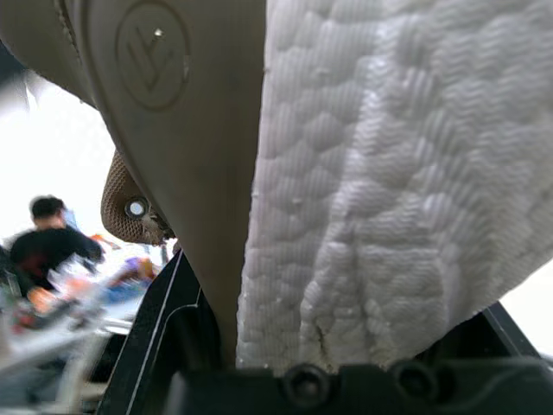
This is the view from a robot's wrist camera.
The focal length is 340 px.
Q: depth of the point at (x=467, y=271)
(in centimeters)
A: 6.9
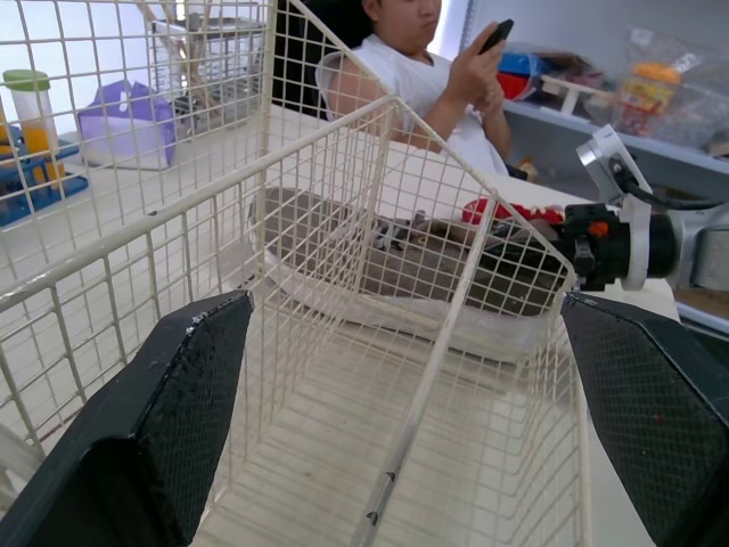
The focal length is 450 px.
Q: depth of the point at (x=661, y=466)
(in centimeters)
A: 6.6
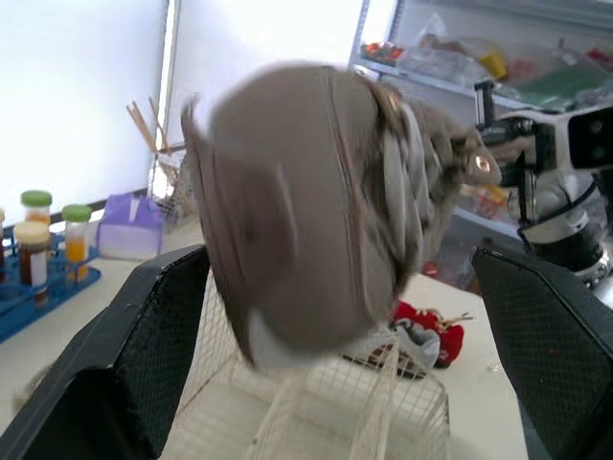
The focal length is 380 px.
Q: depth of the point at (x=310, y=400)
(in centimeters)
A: 44.3
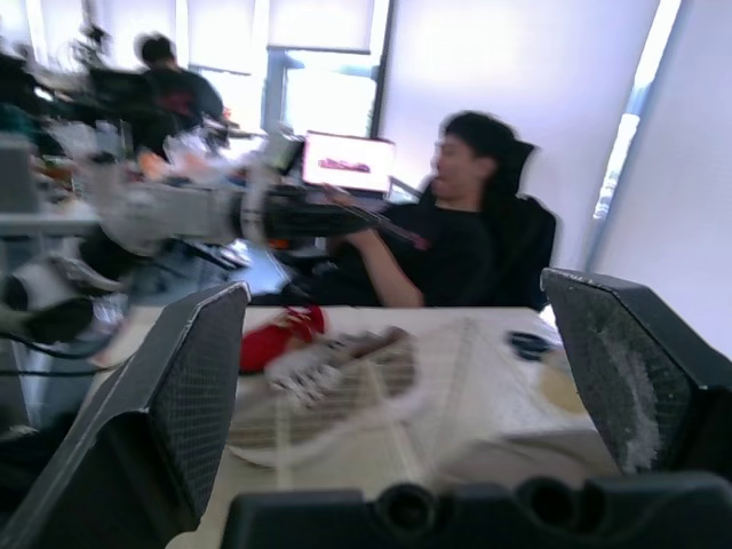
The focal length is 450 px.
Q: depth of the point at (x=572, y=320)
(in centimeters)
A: 9.1
